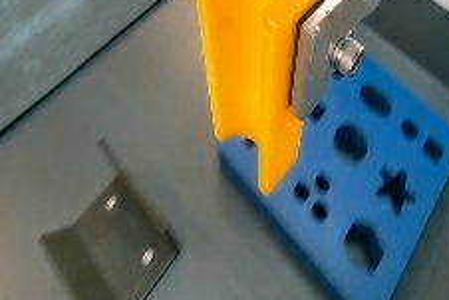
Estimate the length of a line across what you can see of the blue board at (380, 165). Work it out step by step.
Actual span ≈ 24.1 cm
Edge pixels: (288, 244), (440, 115)
Apparent span = √((440 - 288)² + (244 - 115)²) = 199 px
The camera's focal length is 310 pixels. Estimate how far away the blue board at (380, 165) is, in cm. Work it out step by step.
Distance from the camera = focal length · actual span / apparent span = 310 · 24.1 / 199 = 37.5 cm
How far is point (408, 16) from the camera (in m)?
0.486
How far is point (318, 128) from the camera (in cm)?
40.0
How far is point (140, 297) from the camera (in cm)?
35.8
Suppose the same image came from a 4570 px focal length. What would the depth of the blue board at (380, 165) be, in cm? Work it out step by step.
Distance from the camera = focal length · actual span / apparent span = 4570 · 24.1 / 199 = 553.5 cm
